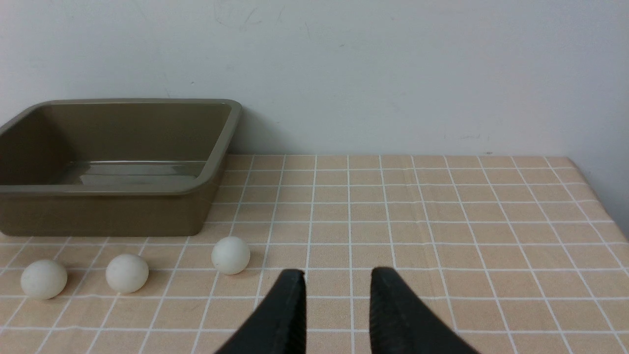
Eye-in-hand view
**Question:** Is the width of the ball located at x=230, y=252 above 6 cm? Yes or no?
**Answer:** no

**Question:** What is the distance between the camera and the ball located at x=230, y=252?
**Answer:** 46.7 cm

